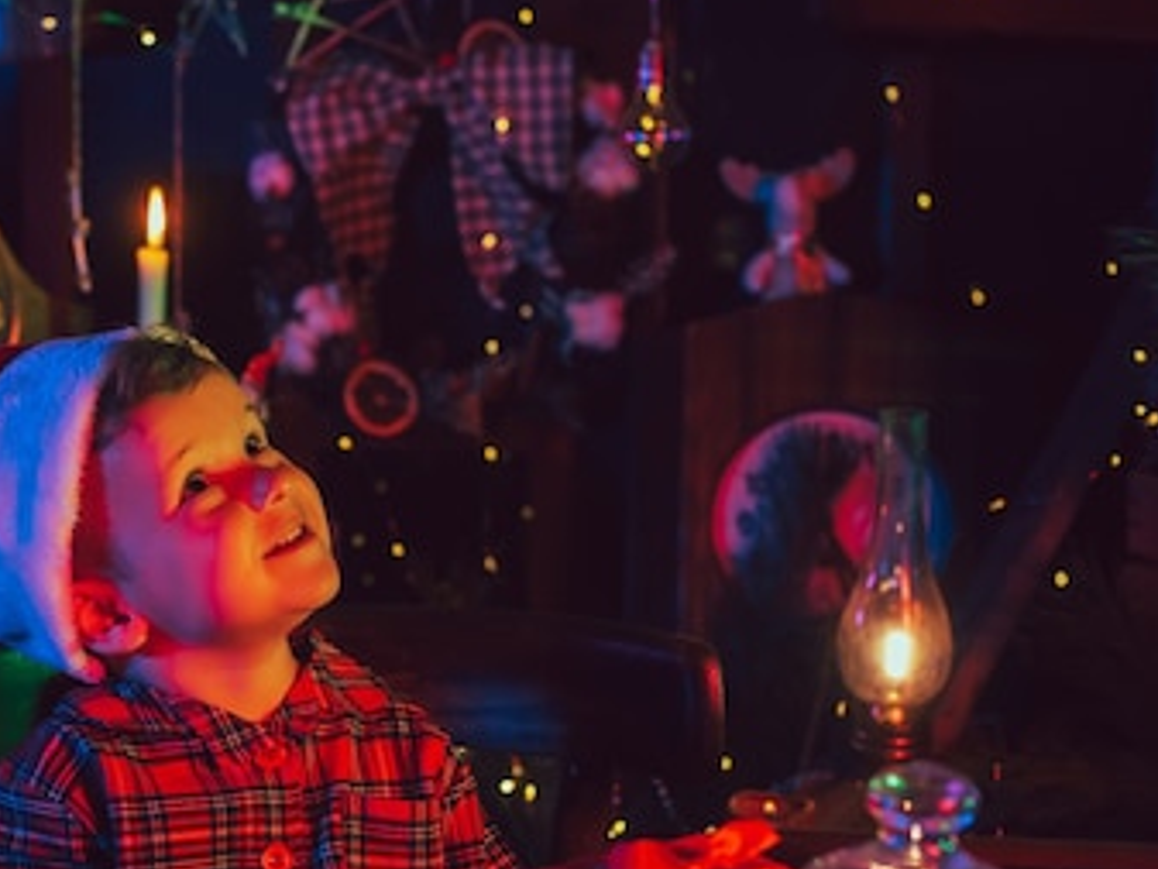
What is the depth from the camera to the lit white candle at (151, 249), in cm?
259.8
